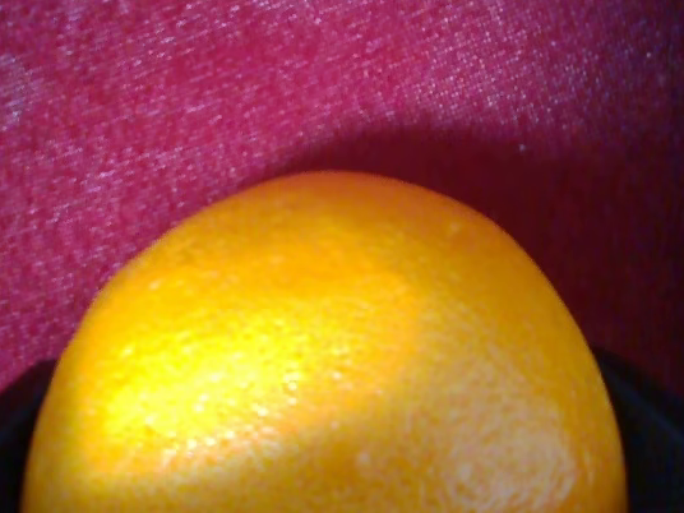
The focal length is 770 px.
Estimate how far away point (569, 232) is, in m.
0.135
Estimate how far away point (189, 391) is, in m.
0.078
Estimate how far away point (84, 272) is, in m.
0.138
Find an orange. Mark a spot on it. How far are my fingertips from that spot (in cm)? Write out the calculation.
Where the fingertips would meet: pixel (327, 400), depth ≈ 12.4 cm
Orange: pixel (337, 343), depth ≈ 7.7 cm
Forward = object depth - fingertip depth = 7.7 - 12.4 = -4.7 cm
Right of the fingertips ≈ 0.0 cm
Down from the fingertips ≈ -1.7 cm
Distance = √(forward² + right² + down²) = √((-4.7)² + 0.0² + (-1.7)²) = 5.0 cm
